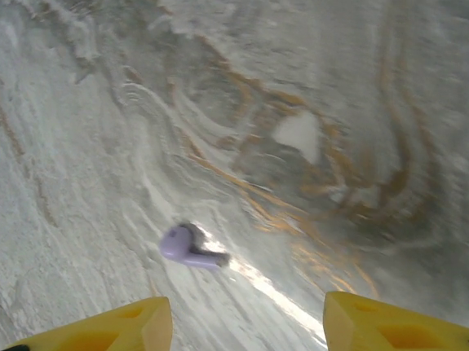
To reach the loose earbud seen at column 189, row 247, the hand has to go left.
